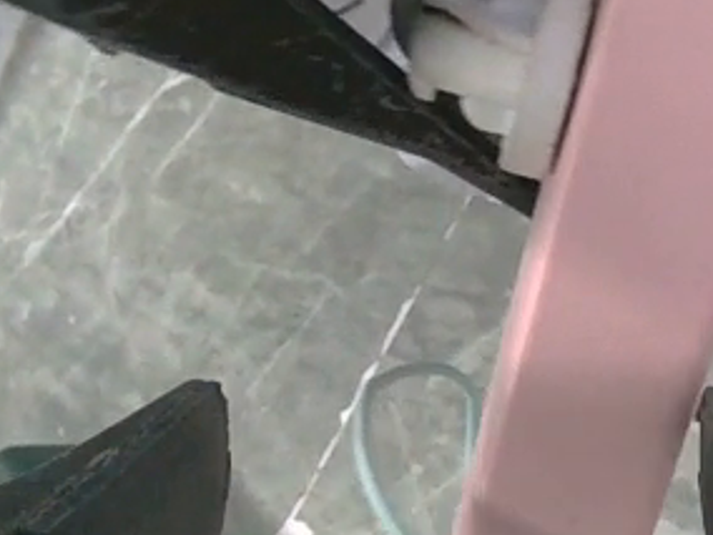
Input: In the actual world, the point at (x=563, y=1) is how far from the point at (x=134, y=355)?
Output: ~31.1 centimetres
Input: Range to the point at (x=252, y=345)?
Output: ~38.1 centimetres
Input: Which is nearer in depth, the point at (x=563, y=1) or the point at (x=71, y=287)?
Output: the point at (x=563, y=1)
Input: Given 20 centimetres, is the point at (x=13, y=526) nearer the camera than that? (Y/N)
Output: Y
